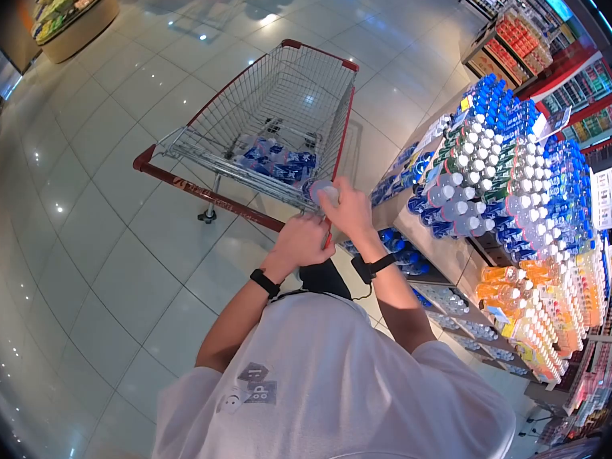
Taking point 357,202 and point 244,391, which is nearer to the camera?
point 244,391

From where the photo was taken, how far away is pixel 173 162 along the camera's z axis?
140.6cm

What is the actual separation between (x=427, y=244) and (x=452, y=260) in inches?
5.38

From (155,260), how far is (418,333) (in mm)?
1535

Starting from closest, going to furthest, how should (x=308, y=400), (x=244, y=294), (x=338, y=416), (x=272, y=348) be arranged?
(x=338, y=416), (x=308, y=400), (x=272, y=348), (x=244, y=294)

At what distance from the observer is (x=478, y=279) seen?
33.84 inches

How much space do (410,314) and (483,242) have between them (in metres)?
0.634

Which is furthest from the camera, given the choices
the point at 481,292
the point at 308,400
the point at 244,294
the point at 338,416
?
the point at 481,292

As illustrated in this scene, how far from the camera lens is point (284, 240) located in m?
0.492

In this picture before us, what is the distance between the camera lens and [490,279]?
83.1cm

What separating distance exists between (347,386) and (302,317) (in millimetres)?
178

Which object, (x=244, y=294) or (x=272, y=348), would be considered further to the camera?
(x=244, y=294)

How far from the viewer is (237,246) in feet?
4.841

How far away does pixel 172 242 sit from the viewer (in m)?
1.401

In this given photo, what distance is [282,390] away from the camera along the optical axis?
23.8 cm

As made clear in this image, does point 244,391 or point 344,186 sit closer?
point 244,391

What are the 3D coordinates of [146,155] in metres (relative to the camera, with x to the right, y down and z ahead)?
(-0.427, -0.196, 0.533)

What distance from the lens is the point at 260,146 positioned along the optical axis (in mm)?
996

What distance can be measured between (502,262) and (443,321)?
2.651 ft

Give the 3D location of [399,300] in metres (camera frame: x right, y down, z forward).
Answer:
(0.185, 0.142, 0.449)

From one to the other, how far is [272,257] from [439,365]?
0.368 metres

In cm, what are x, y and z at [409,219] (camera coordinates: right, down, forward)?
(37.7, -3.6, 84.5)

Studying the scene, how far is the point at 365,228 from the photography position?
20.40 inches
